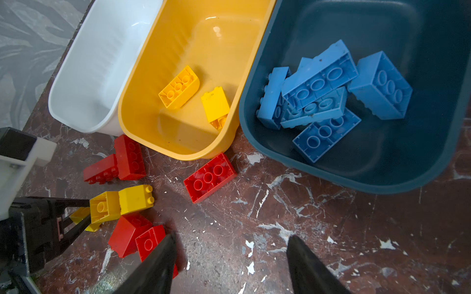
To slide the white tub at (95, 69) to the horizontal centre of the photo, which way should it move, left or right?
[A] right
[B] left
[A]

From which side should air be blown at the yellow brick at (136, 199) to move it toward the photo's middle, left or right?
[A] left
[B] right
[A]

